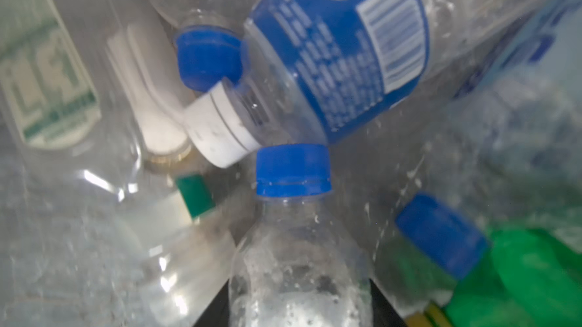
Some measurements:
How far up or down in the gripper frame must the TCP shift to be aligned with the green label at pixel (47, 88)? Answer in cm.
7.4 up
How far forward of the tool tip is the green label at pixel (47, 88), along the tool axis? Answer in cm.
1.9
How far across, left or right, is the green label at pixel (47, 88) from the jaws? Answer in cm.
8.8 to the left
